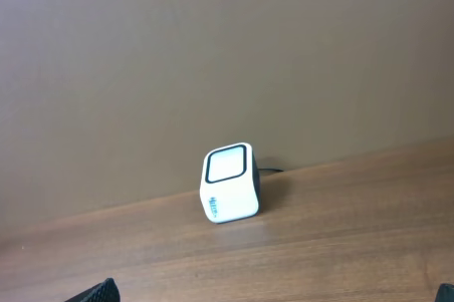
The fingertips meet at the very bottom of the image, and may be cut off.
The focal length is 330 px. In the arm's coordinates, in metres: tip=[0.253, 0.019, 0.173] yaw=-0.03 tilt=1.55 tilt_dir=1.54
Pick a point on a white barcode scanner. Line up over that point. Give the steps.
White barcode scanner: pixel (229, 191)
Spot straight below the gripper: below the picture
Error right in the picture ≈ -0.116 m
Error up in the picture ≈ 0.382 m
Picture right, in the arm's axes = (cos(yaw), sin(yaw)) = (cos(-0.03), sin(-0.03)) = (1.000, -0.030)
Picture up, in the arm's axes = (-sin(yaw), cos(yaw)) = (0.030, 1.000)
Move = error right × picture right + error up × picture up = -0.116 × (1.000, -0.030) + 0.382 × (0.030, 1.000) = (-0.105, 0.385) m
Target = tip + move = (0.253, 0.019) + (-0.105, 0.385) = (0.148, 0.404) m
Length of the move = √((-0.105)² + 0.385²) = 0.399 m
Lined up to begin with (within 0.02 m)? 0.399 ≥ 0.02, so no
